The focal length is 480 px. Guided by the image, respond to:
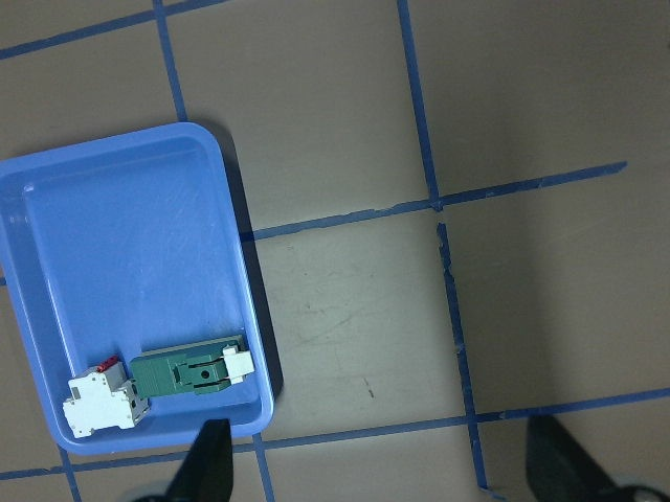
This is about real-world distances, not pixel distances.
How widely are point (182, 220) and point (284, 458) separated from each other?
0.291 metres

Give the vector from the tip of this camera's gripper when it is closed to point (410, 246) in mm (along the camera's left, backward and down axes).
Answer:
(-62, -339, -62)

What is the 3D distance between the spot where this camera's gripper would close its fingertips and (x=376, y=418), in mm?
395

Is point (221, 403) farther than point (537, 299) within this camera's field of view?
Yes

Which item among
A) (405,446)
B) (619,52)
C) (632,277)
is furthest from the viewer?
(405,446)

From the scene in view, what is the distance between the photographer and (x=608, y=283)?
48.8 cm

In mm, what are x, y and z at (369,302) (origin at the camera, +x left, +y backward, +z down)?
(-31, -513, 56)

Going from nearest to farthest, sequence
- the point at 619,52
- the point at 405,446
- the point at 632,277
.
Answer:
the point at 619,52, the point at 632,277, the point at 405,446

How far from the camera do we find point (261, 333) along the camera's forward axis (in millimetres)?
529

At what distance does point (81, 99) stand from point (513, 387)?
0.548 m

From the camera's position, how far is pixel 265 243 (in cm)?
51.3

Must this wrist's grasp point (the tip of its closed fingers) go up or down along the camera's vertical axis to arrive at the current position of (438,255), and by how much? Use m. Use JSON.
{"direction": "up", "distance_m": 0.053}

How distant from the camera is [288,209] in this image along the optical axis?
505 mm

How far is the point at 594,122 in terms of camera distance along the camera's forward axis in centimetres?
46.5

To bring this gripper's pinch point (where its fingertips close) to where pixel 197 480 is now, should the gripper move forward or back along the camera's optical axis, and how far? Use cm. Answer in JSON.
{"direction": "back", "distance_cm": 4.8}

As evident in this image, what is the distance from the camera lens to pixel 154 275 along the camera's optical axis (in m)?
0.526

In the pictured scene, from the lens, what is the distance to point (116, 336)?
21.29 inches

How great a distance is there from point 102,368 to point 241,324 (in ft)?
0.504

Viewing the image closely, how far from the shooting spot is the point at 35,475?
0.585 m

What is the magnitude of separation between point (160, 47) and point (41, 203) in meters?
0.213

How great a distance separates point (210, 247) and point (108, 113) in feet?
0.576

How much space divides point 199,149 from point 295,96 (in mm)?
111

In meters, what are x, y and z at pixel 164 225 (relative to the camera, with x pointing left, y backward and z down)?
(0.187, -0.517, -0.026)

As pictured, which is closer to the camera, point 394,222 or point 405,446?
point 394,222

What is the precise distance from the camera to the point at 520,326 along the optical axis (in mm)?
503

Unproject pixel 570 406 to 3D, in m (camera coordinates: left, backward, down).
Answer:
(-0.244, -0.511, 0.166)

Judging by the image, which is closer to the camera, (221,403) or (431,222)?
(431,222)
